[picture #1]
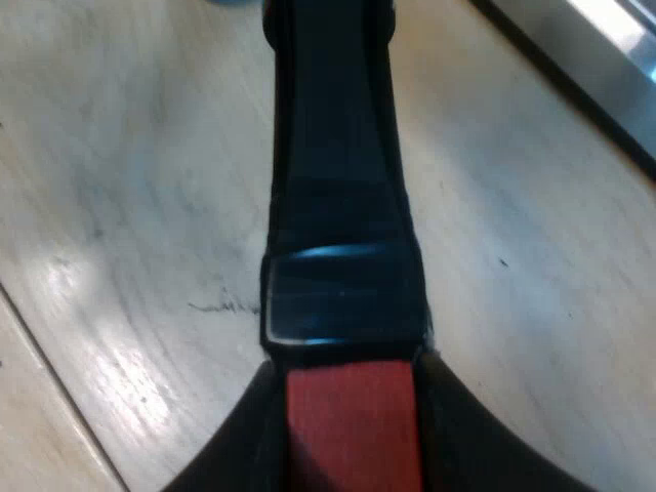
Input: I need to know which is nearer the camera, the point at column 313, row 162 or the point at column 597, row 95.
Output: the point at column 313, row 162
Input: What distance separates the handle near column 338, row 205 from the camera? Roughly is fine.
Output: 98 mm
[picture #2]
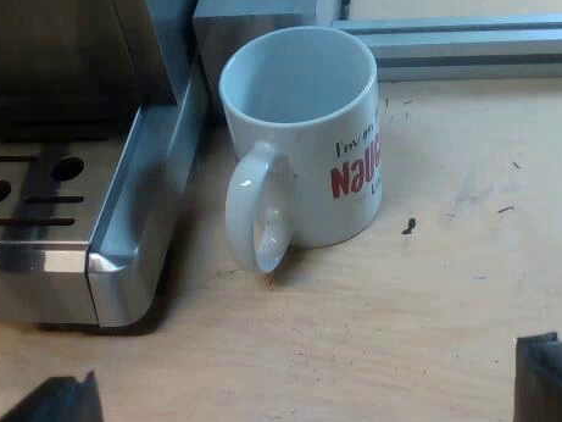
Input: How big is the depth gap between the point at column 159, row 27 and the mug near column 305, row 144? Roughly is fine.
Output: 57 mm
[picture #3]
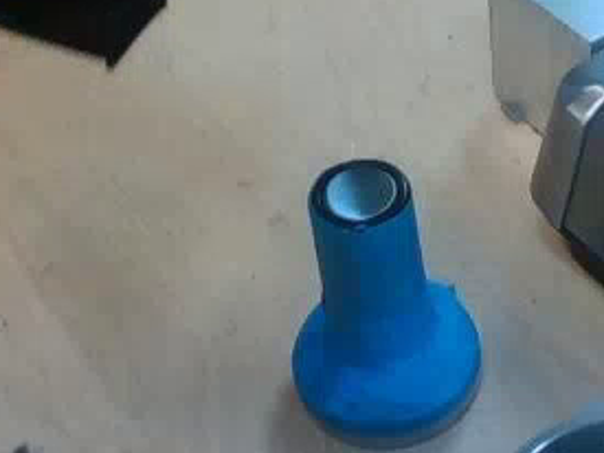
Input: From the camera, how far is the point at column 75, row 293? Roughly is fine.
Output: 407 mm
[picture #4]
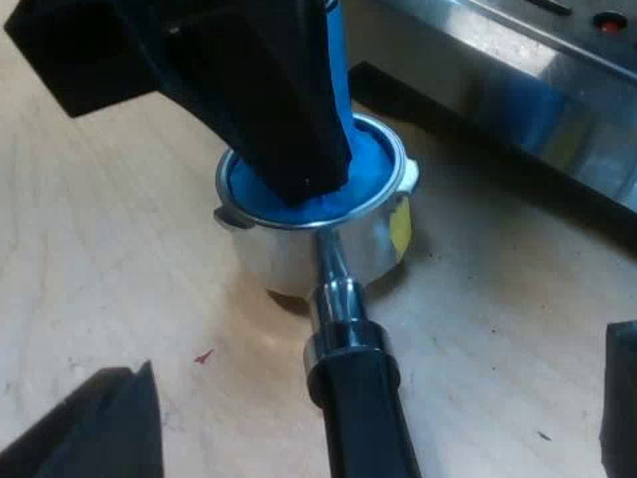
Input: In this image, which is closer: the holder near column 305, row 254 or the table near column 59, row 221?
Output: the holder
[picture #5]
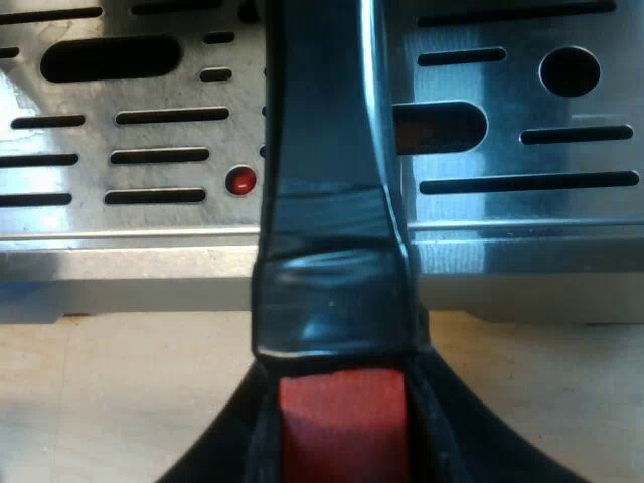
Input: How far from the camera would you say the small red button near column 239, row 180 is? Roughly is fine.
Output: 212 mm
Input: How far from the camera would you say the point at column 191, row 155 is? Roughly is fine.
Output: 217 mm
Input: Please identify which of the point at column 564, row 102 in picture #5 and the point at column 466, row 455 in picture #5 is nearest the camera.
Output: the point at column 466, row 455 in picture #5
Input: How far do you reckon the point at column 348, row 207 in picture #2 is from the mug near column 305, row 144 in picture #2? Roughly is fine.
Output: 58 mm
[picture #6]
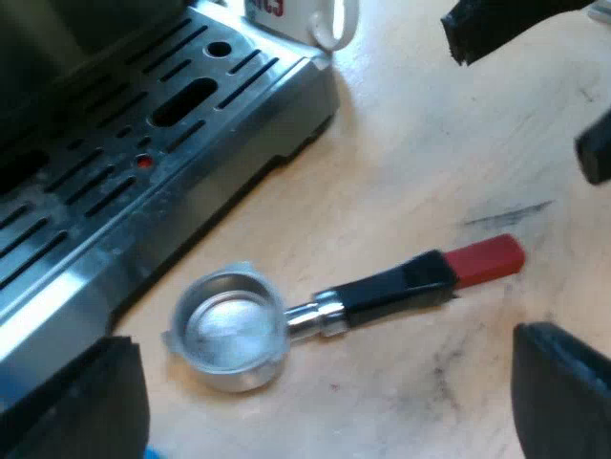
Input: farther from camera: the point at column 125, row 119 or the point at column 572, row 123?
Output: the point at column 572, row 123
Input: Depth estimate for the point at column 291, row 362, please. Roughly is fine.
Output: 324 mm
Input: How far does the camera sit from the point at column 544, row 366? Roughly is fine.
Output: 103 mm
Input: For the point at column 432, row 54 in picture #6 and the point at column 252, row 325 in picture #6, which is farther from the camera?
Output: the point at column 432, row 54 in picture #6
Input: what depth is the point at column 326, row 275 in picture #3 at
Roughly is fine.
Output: 331 mm
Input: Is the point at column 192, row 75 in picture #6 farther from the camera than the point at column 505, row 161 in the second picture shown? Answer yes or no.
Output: no
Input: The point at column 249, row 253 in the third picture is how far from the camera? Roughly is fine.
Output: 408 mm
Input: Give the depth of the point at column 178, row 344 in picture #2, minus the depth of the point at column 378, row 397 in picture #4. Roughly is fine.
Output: 190 mm
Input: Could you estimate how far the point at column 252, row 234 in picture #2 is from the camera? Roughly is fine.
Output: 365 mm
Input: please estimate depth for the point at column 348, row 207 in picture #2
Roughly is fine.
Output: 409 mm
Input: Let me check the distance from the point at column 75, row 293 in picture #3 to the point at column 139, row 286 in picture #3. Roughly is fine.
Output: 19 mm
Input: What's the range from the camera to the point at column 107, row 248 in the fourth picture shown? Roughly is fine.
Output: 291 mm
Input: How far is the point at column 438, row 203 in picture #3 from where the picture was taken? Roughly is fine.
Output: 411 mm
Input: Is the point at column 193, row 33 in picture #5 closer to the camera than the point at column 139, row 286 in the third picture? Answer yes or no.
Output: yes
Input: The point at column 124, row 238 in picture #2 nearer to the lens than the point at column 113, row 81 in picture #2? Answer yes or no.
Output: yes
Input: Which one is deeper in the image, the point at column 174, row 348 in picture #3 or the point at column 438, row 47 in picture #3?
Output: the point at column 438, row 47 in picture #3
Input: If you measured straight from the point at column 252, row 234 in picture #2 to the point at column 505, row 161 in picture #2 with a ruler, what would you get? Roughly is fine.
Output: 178 mm
